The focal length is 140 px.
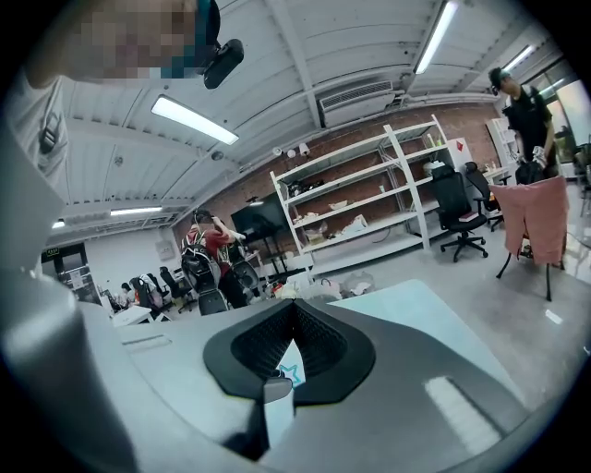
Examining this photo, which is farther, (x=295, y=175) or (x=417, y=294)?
(x=295, y=175)

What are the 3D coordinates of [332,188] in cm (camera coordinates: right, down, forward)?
(68.0, -80.5, 241.0)

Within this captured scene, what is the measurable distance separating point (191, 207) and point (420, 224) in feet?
17.660

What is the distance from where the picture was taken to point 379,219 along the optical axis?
228.7 cm

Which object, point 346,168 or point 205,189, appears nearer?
point 346,168

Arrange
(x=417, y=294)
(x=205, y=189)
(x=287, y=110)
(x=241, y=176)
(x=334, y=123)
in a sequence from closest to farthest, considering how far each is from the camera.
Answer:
(x=417, y=294) < (x=287, y=110) < (x=334, y=123) < (x=241, y=176) < (x=205, y=189)

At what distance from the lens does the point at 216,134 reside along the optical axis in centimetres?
141.4

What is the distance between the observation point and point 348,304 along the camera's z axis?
0.561 metres

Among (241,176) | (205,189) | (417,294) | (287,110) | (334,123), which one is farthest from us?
(205,189)

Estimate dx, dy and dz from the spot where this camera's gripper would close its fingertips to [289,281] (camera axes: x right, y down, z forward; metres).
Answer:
(-0.084, 0.710, 2.055)

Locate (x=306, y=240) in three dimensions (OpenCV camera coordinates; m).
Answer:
(0.208, 0.136, 2.646)

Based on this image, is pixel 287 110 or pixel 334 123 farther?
pixel 334 123

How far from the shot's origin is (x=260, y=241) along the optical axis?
2.989m

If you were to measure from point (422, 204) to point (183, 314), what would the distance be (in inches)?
212.39

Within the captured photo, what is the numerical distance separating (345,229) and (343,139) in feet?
5.774

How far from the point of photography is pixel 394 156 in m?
2.052

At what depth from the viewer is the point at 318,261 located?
8.695 feet

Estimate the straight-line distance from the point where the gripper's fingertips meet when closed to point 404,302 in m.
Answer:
0.572

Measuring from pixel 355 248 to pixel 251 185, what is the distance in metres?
2.564

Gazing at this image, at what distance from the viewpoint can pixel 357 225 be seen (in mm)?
1979

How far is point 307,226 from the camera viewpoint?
250.6cm

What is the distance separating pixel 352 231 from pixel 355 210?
616 millimetres

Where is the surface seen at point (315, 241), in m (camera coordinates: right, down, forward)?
(0.316, 0.126, 2.170)

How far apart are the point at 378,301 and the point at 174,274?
5.283 meters

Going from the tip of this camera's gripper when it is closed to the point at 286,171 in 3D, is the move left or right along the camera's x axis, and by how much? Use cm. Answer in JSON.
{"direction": "left", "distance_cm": 16.4}

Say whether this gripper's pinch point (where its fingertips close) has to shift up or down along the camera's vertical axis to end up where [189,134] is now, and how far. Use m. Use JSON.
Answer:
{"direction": "up", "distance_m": 1.514}

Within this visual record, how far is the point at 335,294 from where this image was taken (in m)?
1.107
